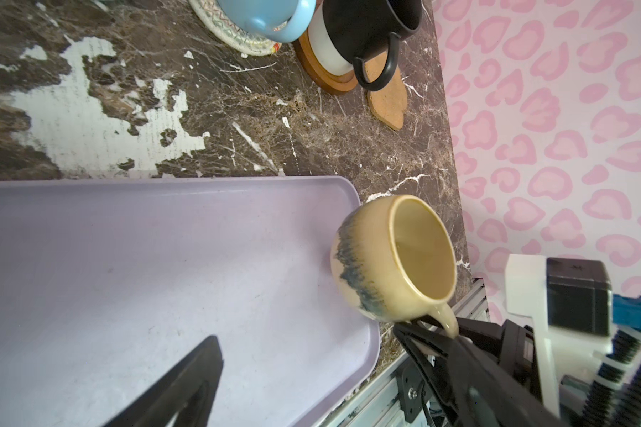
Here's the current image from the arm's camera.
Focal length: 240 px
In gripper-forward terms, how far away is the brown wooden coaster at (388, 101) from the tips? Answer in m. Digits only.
0.361

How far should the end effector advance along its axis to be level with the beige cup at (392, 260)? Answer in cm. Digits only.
7.2

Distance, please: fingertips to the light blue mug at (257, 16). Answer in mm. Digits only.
244

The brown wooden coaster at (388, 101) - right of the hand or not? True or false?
True

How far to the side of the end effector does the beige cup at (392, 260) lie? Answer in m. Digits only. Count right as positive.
0.043

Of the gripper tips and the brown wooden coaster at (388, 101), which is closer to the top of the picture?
The brown wooden coaster at (388, 101)

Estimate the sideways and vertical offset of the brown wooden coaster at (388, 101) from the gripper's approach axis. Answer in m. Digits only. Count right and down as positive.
0.095, -0.065

